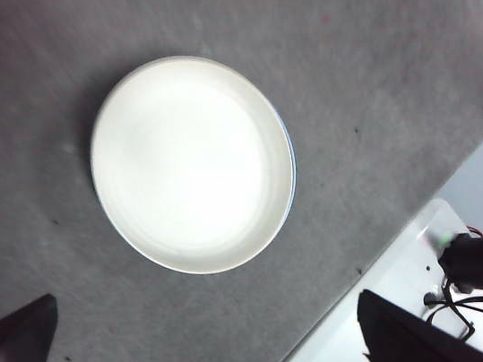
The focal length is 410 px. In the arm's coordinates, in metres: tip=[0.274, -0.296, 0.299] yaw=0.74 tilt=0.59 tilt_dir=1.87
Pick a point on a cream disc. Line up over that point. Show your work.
Cream disc: pixel (193, 163)
Where the gripper would land: (130, 284)
Offset right in the picture: about 0.056 m
Offset up in the picture: about 0.118 m
Picture right, in the arm's axes = (cos(yaw), sin(yaw)) = (cos(0.74), sin(0.74)) = (0.738, 0.674)
Picture up, in the arm's axes = (-sin(yaw), cos(yaw)) = (-0.674, 0.738)
Move = offset right * picture right + offset up * picture up = 0.056 * (0.738, 0.674) + 0.118 * (-0.674, 0.738) = (-0.038, 0.125) m
Goal = tip + move = (0.274, -0.296) + (-0.038, 0.125) = (0.236, -0.171) m
Distance to move = sqrt((-0.038)^2 + 0.125^2) = 0.131 m
Lined up before moving (within 0.02 m)? 0.131 >= 0.02, so no
